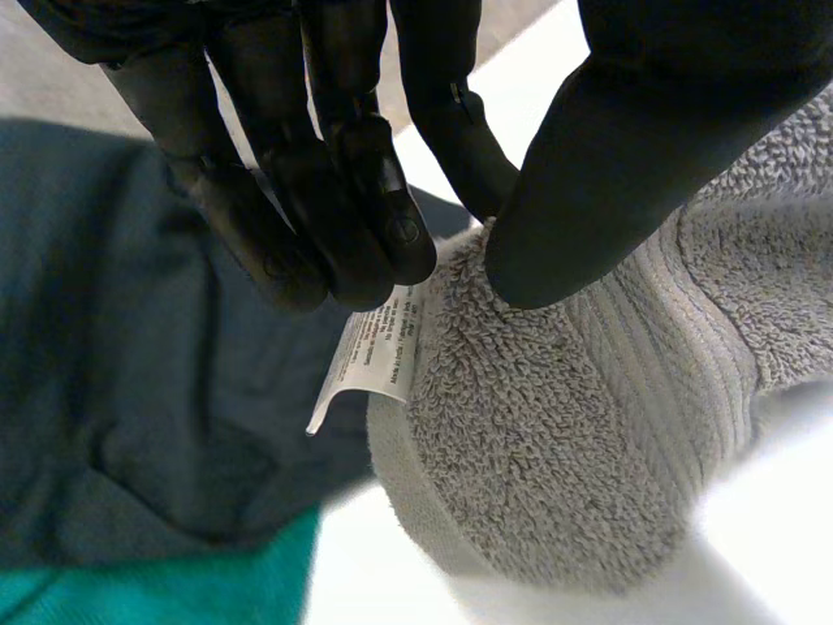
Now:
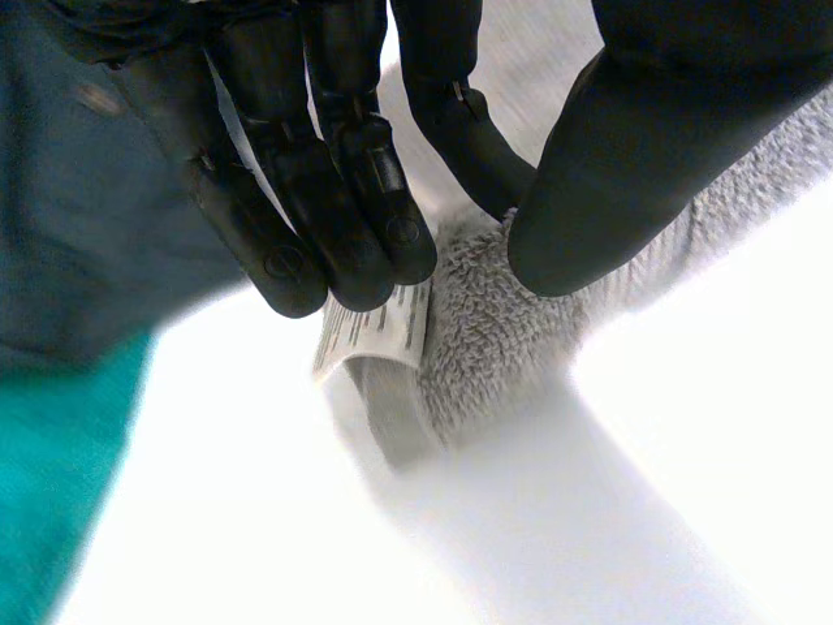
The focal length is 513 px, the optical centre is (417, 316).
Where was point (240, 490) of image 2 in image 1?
out of view
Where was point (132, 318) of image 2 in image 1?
[300, 500]
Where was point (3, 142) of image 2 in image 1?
[198, 335]
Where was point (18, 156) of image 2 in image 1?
[209, 346]
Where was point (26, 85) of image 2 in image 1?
[219, 280]
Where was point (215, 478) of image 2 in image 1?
out of view
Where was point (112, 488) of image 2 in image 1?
out of view
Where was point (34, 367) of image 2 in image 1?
[207, 553]
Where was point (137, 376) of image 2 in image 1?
[306, 568]
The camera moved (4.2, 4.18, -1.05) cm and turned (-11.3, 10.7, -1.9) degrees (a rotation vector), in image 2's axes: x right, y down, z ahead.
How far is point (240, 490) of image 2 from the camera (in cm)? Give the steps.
In image 1: out of view, so can't triangulate
Estimated depth ≈ 22.7 cm
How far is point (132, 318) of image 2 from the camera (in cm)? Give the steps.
In image 1: (300, 500)
Lens distortion: small
Without the rotation = (300, 500) rotated by (11.3, -10.7, 1.9) degrees = (197, 394)
Shift in y = 394 − 318 = 76 px
Pixels from centre = 394 − 316 = 78 px
Depth = (focal length × move down − pixels from centre × move ahead) / shift = (513 × 4.18 − 78 × (-1.05)) / 76 = (2144.34 − (-81.9)) / 76 = 2226.24 / 76 = 29.3 cm
